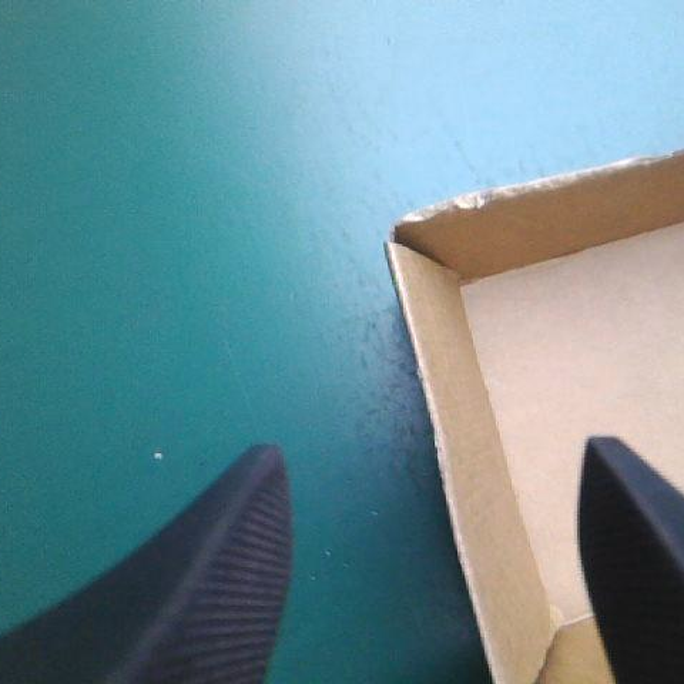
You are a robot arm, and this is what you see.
Relative to the end effector, the box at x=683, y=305 falls on the right.
The approach depth from the fingertips to the box is about 247 millimeters.
